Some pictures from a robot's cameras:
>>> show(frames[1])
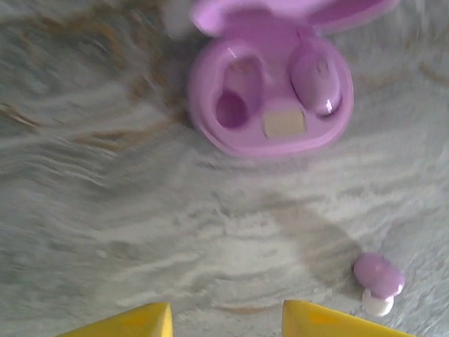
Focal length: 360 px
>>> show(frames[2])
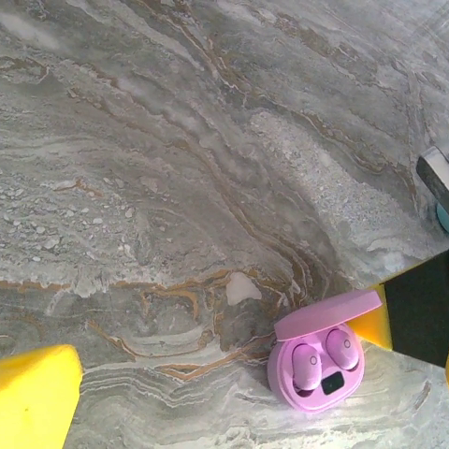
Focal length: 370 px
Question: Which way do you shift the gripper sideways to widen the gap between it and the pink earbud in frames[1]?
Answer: left

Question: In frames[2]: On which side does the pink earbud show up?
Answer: right

